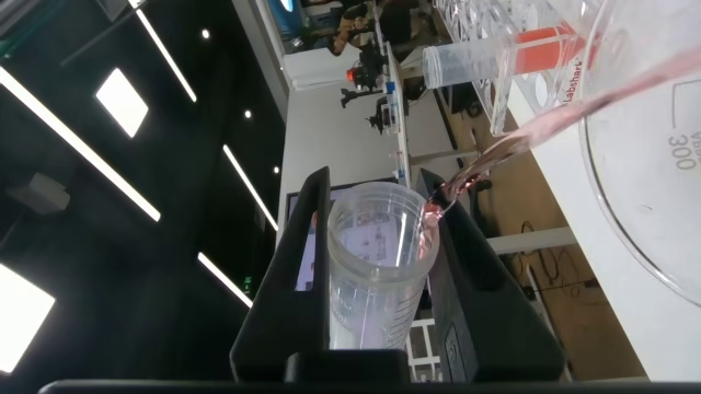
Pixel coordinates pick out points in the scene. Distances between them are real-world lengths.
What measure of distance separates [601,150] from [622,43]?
7.9 centimetres

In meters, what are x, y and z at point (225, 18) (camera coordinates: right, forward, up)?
(-1.659, 4.872, 2.470)

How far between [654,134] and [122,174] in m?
3.786

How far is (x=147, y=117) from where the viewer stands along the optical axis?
11.865 feet

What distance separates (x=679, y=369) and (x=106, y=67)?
4.102 metres

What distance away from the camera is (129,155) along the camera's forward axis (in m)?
3.375

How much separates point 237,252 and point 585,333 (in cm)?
386.1

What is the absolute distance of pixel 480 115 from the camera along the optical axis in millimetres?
3050

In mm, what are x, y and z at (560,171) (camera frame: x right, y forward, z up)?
(210, 342, 24)

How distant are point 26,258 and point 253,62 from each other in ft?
12.698

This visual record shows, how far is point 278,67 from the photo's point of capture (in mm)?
5173

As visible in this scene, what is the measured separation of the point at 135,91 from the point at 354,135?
92.16 inches

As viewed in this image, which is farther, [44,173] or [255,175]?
[255,175]

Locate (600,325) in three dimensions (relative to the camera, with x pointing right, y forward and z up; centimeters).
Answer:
(119.9, 164.0, -60.7)

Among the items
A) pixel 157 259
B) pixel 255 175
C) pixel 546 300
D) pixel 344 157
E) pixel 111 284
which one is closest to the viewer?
pixel 546 300

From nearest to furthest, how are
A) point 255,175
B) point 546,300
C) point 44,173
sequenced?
point 546,300
point 44,173
point 255,175

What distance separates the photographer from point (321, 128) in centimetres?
444.9

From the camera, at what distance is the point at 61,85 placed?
285.3 cm

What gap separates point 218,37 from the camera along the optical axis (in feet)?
15.479

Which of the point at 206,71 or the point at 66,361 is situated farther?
the point at 206,71

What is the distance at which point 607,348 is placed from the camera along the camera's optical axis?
1.618 meters

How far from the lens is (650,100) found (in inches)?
8.48

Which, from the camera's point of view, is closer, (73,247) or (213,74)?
(73,247)
